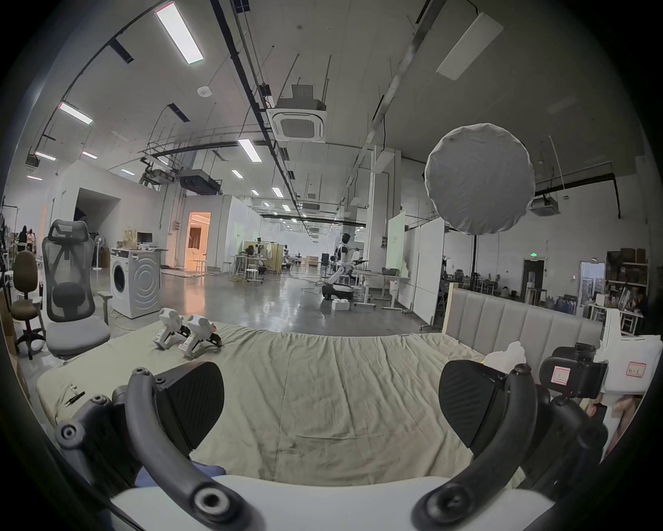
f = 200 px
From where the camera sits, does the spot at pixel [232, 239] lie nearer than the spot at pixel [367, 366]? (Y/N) N
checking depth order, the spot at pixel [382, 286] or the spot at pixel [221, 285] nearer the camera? The spot at pixel [221, 285]
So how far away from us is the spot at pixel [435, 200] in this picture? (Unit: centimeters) 126 cm
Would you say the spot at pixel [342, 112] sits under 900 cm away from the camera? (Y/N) Y
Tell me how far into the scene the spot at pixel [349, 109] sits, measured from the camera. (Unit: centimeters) 435 cm
